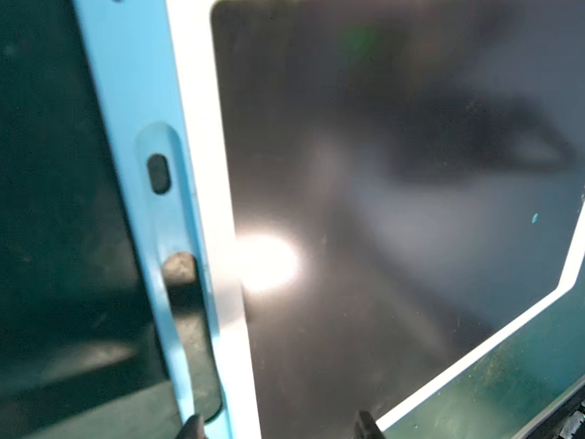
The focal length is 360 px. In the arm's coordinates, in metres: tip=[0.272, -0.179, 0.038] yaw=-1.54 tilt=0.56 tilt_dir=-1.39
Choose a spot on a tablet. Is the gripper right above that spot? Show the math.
Tablet: at (365, 102)
Going straight down, the gripper lands at: (239, 351)
Offset right in the image ~ 0.042 m
Offset up in the image ~ 0.069 m
Image right, in the arm's axes = (cos(yaw), sin(yaw)) = (cos(-1.54), sin(-1.54)) = (0.031, -1.000)
Image up, in the arm's axes = (-sin(yaw), cos(yaw)) = (1.000, 0.031)
Move = offset right * image right + offset up * image up = 0.042 * (0.031, -1.000) + 0.069 * (1.000, 0.031) = (0.070, -0.040) m
New position = tip + move = (0.272, -0.179) + (0.070, -0.040) = (0.342, -0.219) m
Length of the move = sqrt(0.070**2 + (-0.040)**2) = 0.081 m
Lined up (within 0.02 m)? 0.081 >= 0.02, so no
